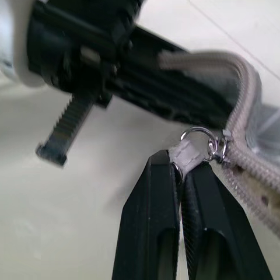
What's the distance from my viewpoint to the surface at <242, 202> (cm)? Depth: 7.5 centimeters.
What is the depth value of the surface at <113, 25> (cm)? Close to 9.2 centimeters.
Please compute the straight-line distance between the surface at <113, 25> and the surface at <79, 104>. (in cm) It's about 3.6 centimeters.
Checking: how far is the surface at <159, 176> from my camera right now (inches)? Around 2.8 inches.
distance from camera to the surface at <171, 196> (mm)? Depth: 64 millimeters.
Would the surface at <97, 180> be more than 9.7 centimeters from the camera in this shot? Yes
